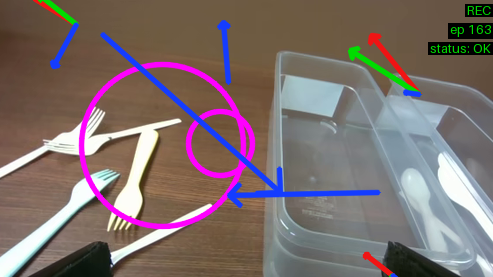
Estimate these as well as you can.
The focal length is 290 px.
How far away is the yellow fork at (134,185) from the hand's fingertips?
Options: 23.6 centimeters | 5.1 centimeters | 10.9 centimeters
23.6 centimeters
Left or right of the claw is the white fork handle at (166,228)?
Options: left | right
left
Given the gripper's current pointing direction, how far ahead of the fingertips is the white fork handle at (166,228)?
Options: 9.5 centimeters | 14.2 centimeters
14.2 centimeters
